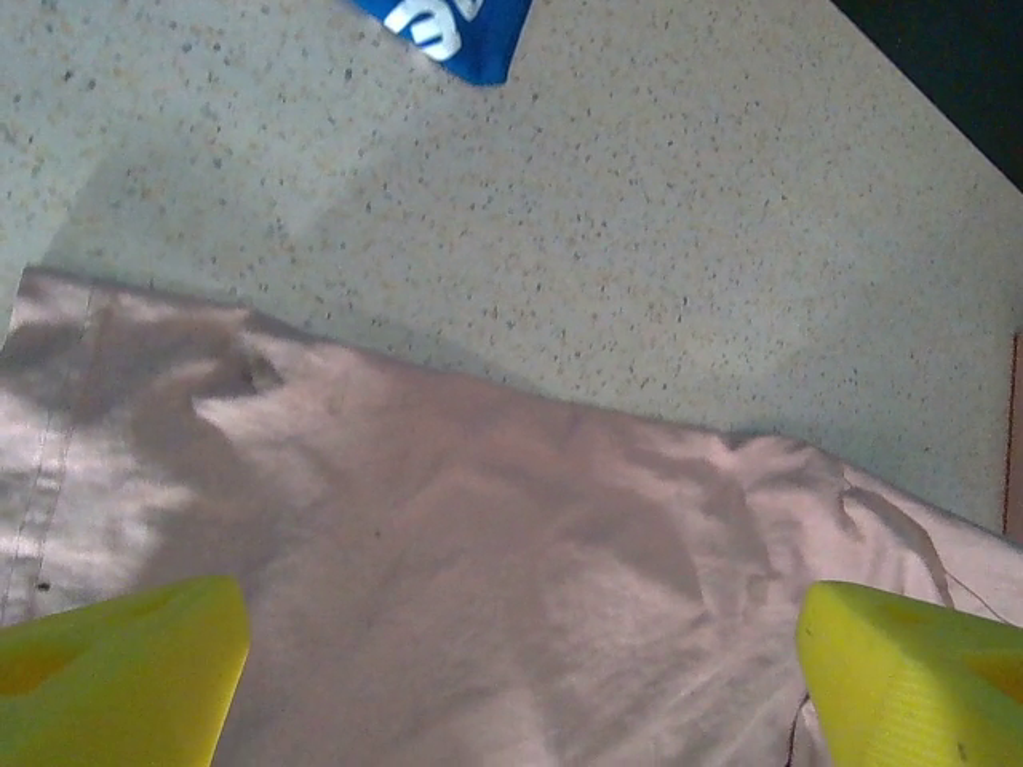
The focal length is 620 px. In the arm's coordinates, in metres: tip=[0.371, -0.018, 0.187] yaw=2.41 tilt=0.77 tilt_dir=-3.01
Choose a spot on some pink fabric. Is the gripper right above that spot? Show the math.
Pink fabric: pixel (480, 544)
Spot straight below the gripper: (283, 504)
Error right in the image ~ 0.087 m
Error up in the image ~ -0.023 m
Image right, in the arm's axes = (cos(yaw), sin(yaw)) = (cos(2.41), sin(2.41)) = (-0.744, 0.668)
Image up, in the arm's axes = (-sin(yaw), cos(yaw)) = (-0.668, -0.744)
Move = error right * image right + error up * image up = 0.087 * (-0.744, 0.668) + (-0.023) * (-0.668, -0.744) = (-0.049, 0.075) m
New position = tip + move = (0.371, -0.018) + (-0.049, 0.075) = (0.322, 0.057) m
Distance to move = sqrt((-0.049)**2 + 0.075**2) = 0.090 m
Lined up (within 0.02 m)? 0.090 >= 0.02, so no
